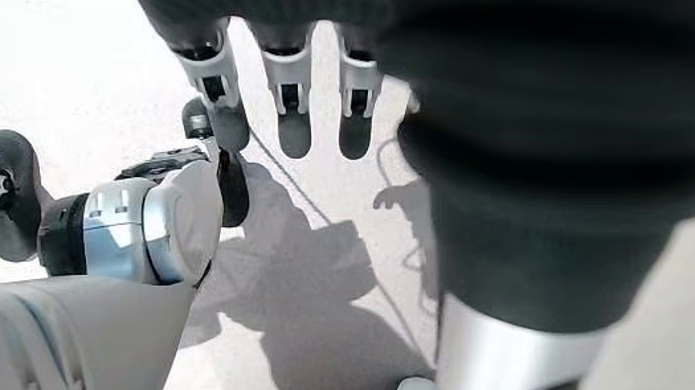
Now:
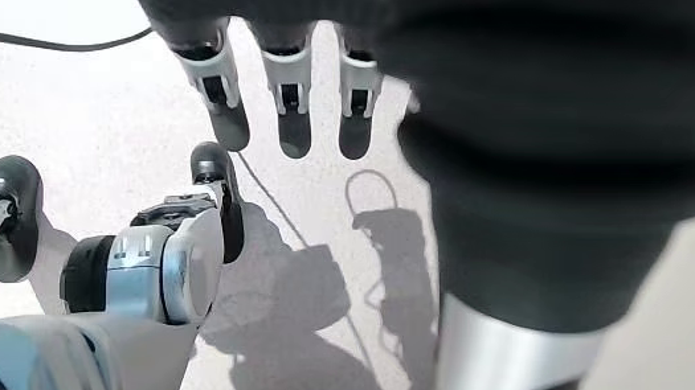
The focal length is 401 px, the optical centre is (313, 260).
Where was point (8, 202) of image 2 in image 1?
[3, 178]
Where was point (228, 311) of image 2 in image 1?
[242, 276]
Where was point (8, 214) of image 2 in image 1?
[5, 190]
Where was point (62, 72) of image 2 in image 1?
[41, 33]
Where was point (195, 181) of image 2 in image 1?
[187, 138]
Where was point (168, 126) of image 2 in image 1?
[157, 82]
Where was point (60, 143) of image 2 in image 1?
[49, 112]
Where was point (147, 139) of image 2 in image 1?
[137, 99]
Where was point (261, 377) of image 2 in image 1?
[283, 342]
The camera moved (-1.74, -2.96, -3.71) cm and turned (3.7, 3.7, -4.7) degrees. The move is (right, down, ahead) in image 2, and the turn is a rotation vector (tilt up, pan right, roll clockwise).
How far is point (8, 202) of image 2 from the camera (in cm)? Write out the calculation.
In image 1: (3, 178)
Lens distortion: small
Corrected for the turn = (3, 178) rotated by (-3.7, -3.7, 4.7) degrees = (-29, 174)
Shift in x = -29 - 8 = -37 px
Pixels from centre = -29 - 313 = -342 px
Depth = (focal length · move right - pixels from centre · move ahead) / shift = (401 · (-1.74) - (-342) · (-3.71)) / (-37) = (-697.74 - 1268.82) / (-37) = -1966.56 / (-37) = 53.2 cm
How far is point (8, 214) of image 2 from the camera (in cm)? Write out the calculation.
In image 1: (5, 190)
Lens distortion: too large to triangulate
Estimated depth ≈ 54.0 cm
